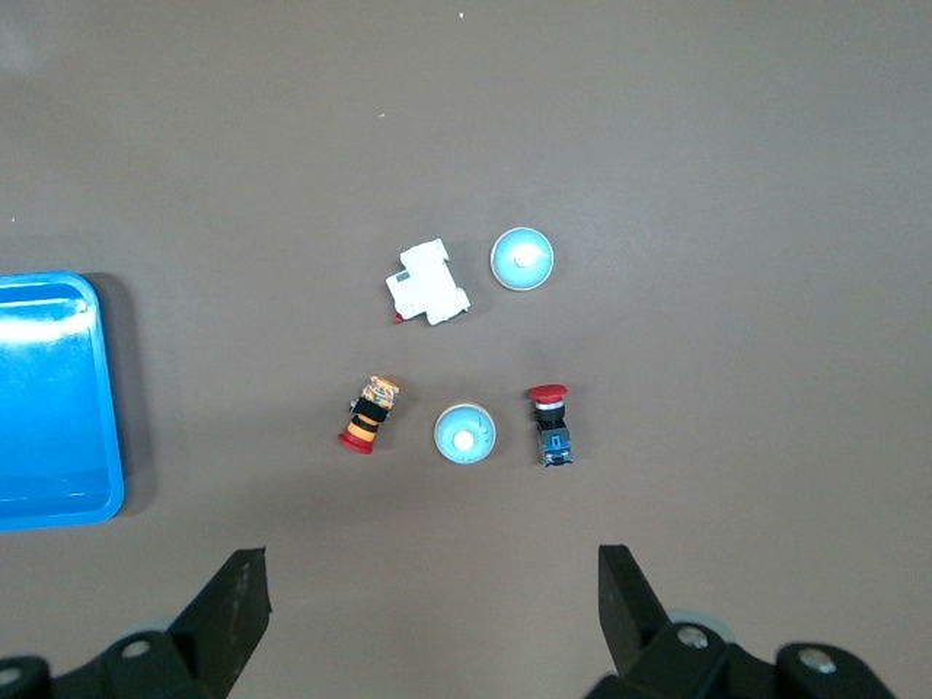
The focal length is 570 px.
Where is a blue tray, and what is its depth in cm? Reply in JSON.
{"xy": [60, 452], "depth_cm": 60.6}
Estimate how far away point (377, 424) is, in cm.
57.7
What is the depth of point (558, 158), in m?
0.578
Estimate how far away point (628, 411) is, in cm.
59.9
